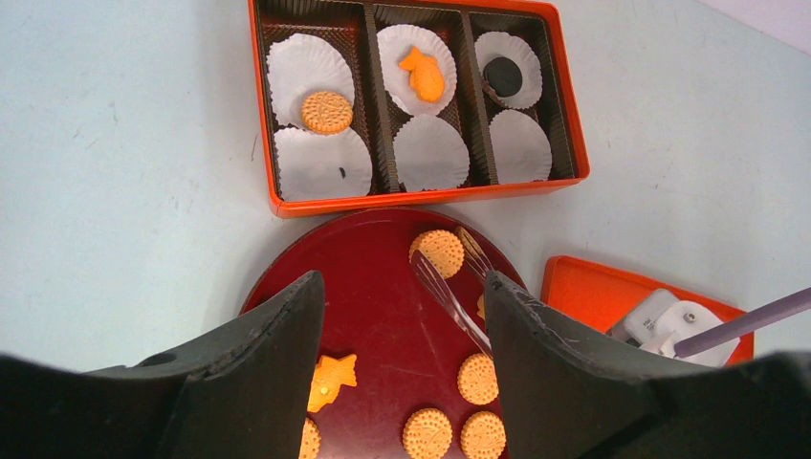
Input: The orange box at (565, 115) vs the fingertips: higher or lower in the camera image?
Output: higher
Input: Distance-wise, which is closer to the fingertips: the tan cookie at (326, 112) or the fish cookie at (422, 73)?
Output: tan cookie
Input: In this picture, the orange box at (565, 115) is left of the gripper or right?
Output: right
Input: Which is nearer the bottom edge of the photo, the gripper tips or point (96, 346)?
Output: point (96, 346)
